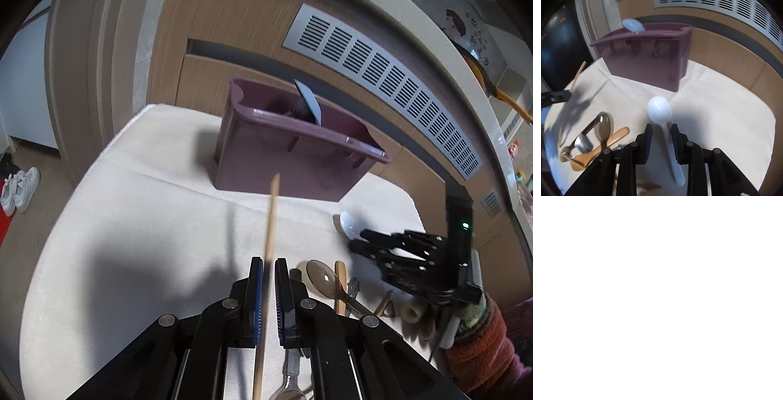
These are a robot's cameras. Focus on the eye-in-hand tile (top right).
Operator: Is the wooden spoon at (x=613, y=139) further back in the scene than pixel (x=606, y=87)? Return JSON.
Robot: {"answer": false}
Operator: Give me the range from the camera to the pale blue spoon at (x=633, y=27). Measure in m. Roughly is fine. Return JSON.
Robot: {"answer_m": 0.12}
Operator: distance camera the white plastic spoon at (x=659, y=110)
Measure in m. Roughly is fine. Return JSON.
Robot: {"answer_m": 0.14}
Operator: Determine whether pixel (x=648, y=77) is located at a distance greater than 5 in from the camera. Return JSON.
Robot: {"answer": true}
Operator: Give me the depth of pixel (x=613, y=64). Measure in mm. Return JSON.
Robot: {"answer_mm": 176}
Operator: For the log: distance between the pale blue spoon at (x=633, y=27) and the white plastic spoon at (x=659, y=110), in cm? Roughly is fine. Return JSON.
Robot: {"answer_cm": 16}
